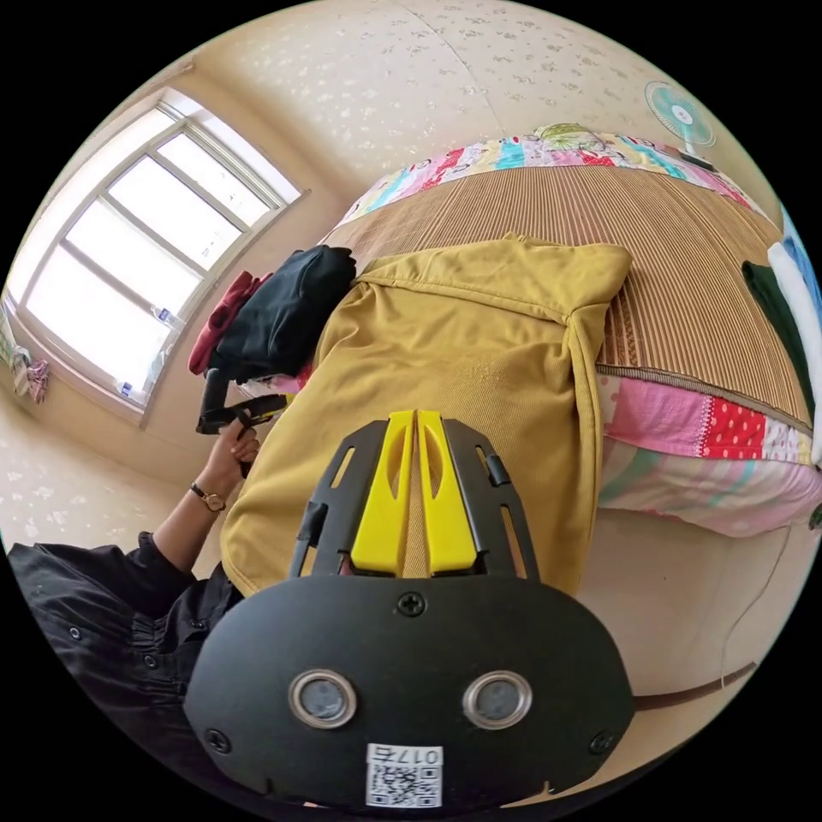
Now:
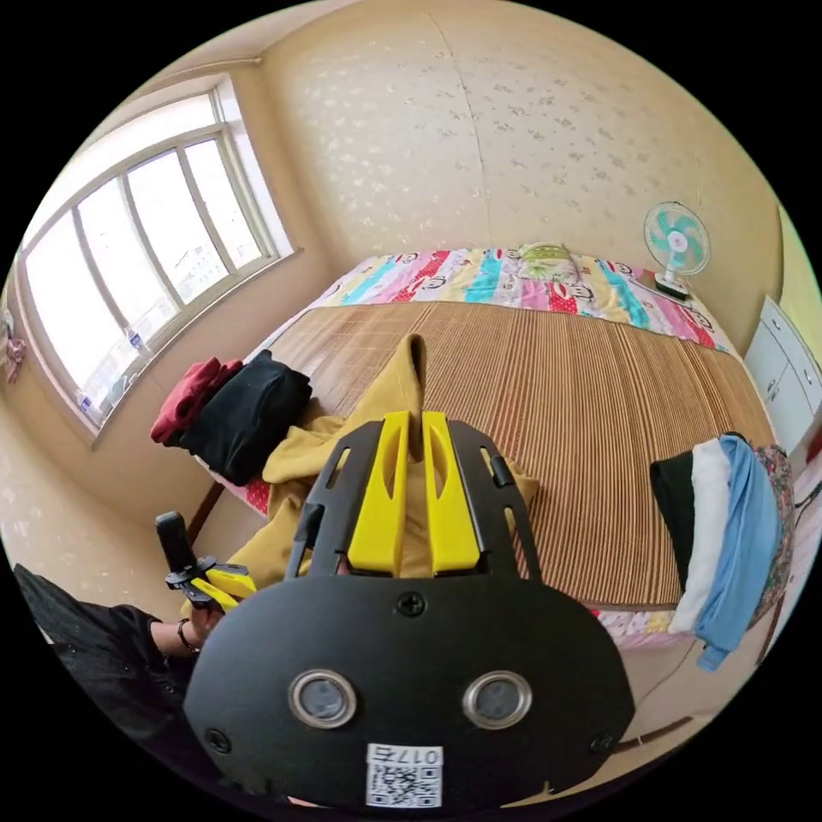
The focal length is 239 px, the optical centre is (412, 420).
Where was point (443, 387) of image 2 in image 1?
[501, 221]
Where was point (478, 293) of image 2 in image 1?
[507, 163]
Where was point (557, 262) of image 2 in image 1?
[578, 134]
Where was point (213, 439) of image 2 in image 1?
[253, 331]
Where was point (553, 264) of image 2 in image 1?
[575, 136]
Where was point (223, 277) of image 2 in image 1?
[238, 237]
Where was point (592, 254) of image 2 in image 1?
[611, 131]
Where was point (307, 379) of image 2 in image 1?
[349, 251]
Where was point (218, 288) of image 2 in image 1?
[235, 247]
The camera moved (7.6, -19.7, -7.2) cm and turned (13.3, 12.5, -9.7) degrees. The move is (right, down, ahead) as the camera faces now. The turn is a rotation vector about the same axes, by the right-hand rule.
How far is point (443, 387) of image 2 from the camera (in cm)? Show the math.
Match in image 1: (501, 221)
Lens distortion: too large to triangulate
Depth by eye: about 55.1 cm
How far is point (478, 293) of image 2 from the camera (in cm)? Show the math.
Match in image 1: (507, 163)
Lens distortion: too large to triangulate
Depth by eye: about 82.7 cm
